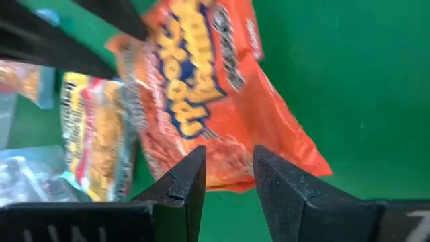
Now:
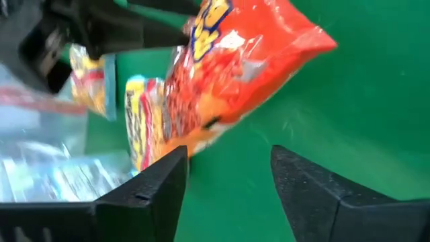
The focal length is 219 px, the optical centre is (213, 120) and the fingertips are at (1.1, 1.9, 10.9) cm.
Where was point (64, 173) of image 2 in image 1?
out of view
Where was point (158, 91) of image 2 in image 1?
[105, 90]
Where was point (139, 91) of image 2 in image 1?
[83, 84]
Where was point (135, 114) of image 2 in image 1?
[73, 110]
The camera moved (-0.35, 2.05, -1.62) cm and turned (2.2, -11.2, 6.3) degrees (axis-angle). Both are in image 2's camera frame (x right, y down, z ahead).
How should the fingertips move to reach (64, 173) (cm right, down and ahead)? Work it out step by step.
Match in image 1: out of view, so can't triangulate
Depth by eye ≈ 27.4 cm
Right of the camera ≈ -19.0 cm
Down from the camera ≈ 6.7 cm
Offset = (right, down, depth) - fingertips = (-19.0, 6.7, 27.4) - (1.1, 1.9, 10.9) = (-20.1, 4.8, 16.5) cm
Would the fingertips close on that exact spot? no
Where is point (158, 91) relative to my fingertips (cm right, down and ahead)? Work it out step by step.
Match in image 1: (105, 90)
Lens distortion: small
Corrected for the turn = (105, 90) rotated by (-2.2, 11.2, -6.3) degrees = (152, 109)
Disparity in y = 109 - 91 = 18 px
Pixels from centre = 109 - 120 = -11 px
Depth = (focal length × move down - pixels from centre × move ahead) / disparity = (219 × 2.05 - (-11) × (-1.62)) / 18 = (448.95 - 17.82) / 18 = 431.13 / 18 = 24.0 cm
Right of the camera = (x - centre x) × depth / focal length = (158 - 213) × 24.0 / 219 = -6.0 cm
Down from the camera = (y - centre y) × depth / focal length = (91 - 120) × 24.0 / 219 = -3.2 cm
Offset = (right, down, depth) - fingertips = (-6.0, -3.2, 24.0) - (1.1, 1.9, 10.9) = (-7.1, -5.1, 13.1) cm
Would the fingertips close on that exact spot? no
